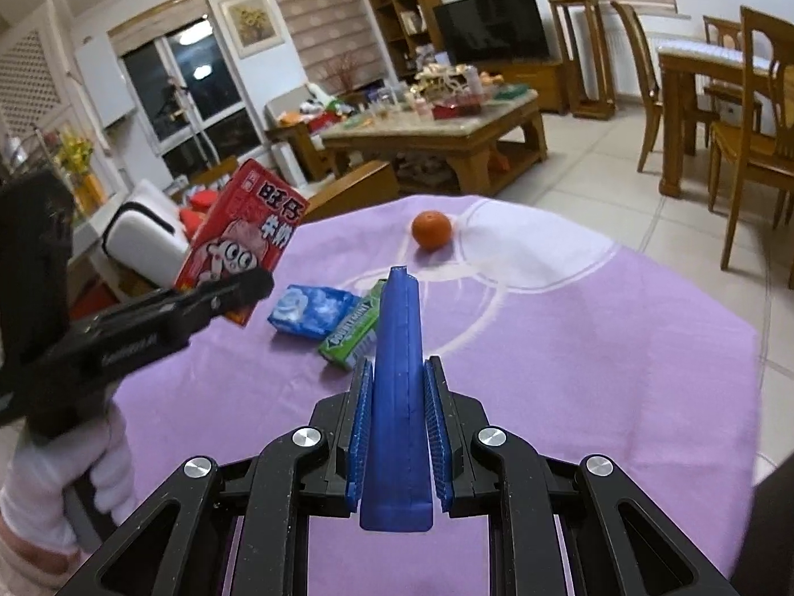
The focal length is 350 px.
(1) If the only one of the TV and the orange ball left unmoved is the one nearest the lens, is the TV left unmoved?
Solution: No.
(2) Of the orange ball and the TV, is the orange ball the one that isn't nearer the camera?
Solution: No.
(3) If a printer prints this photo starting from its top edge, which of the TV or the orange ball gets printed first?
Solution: The TV.
